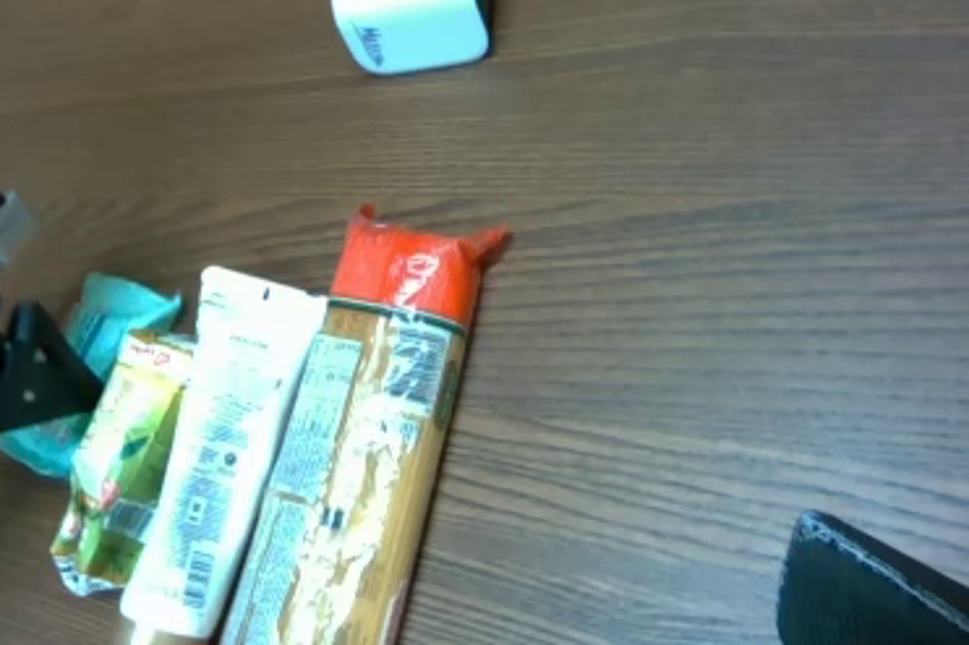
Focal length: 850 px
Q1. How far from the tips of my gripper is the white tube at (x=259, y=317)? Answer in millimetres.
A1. 379 millimetres

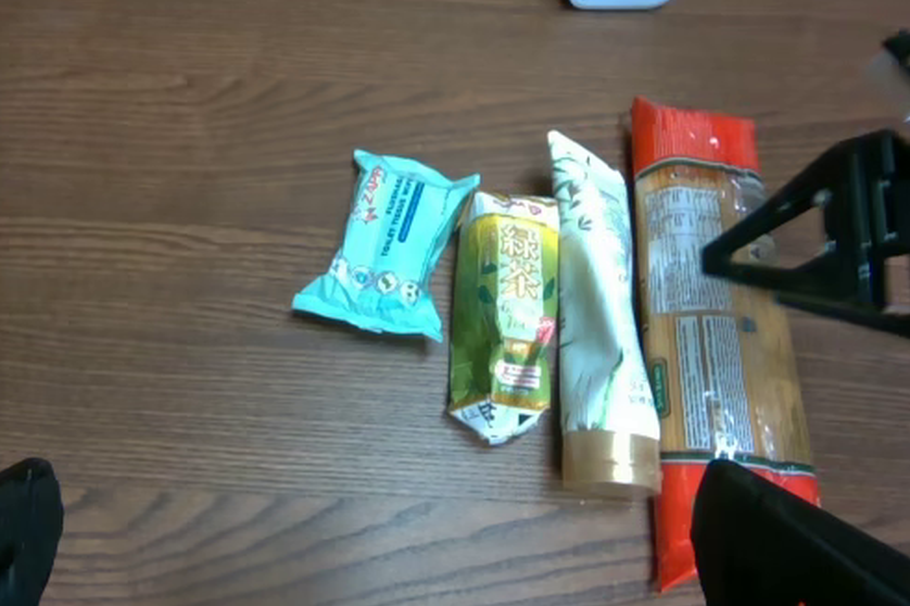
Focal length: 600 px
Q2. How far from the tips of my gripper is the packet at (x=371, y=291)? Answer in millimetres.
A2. 249 millimetres

